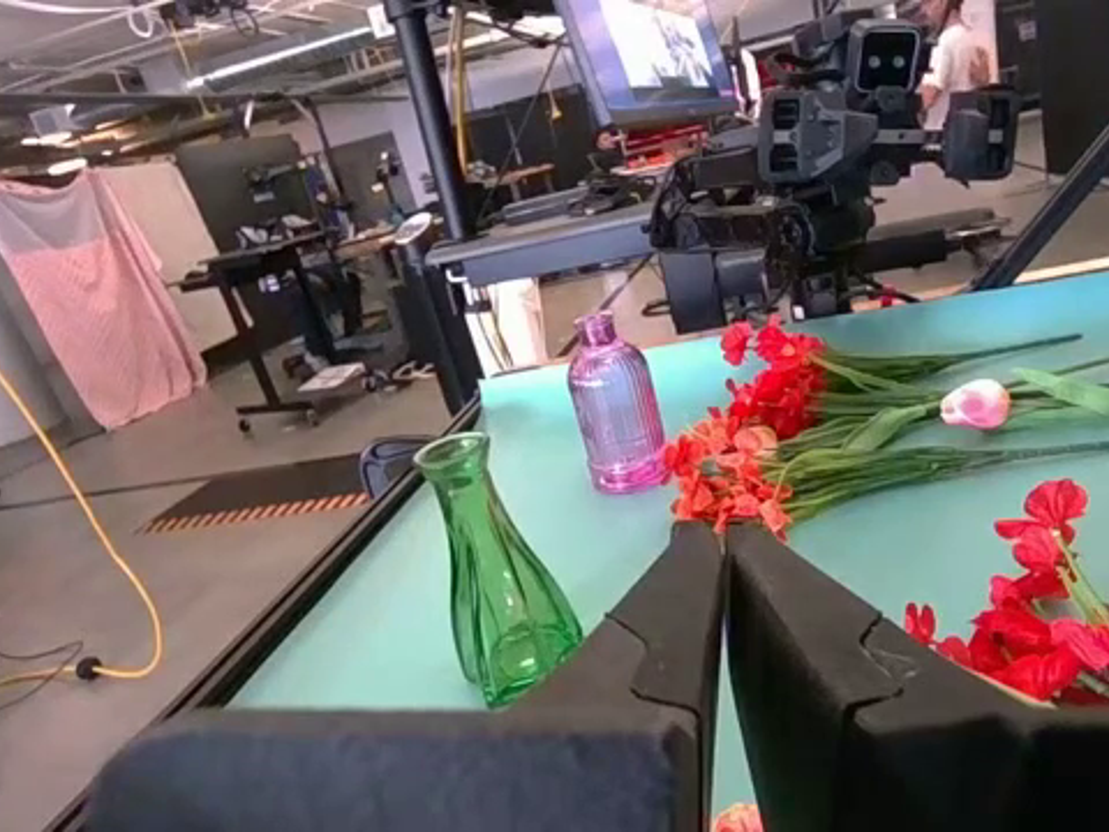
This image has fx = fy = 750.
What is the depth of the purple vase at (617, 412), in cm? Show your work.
Physical size ≈ 13.1 cm
Endpoints: (594, 316), (636, 491)
Size in the image = √((636 - 594)² + (491 - 316)²) = 180 px
Depth = focal length · physical size / size in the image = 750 · 13.1 / 180 = 54.6 cm
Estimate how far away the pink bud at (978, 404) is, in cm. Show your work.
Physical size ≈ 4.3 cm
Endpoints: (941, 404), (1010, 404)
Size in the image = 1010 - 941 = 69 px
Depth = focal length · physical size / size in the image = 750 · 4.3 / 69 = 46.7 cm
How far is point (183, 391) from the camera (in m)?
5.292
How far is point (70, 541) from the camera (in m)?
3.198
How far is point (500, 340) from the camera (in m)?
1.308
